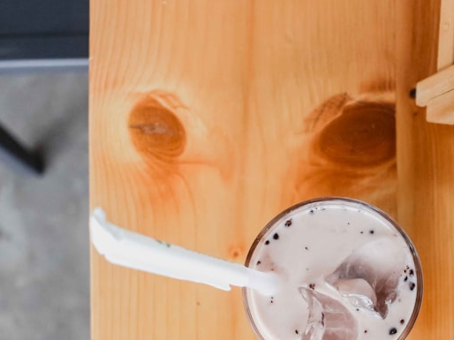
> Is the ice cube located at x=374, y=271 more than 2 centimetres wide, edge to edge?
Yes
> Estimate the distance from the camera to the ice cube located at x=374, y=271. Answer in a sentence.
The camera's distance to the ice cube located at x=374, y=271 comes out to 49.2 centimetres.
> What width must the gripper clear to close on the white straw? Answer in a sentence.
The estimated width of the white straw is 1.2 centimetres.
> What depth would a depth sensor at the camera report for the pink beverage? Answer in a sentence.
The camera sees the pink beverage at a depth of 48.5 centimetres.
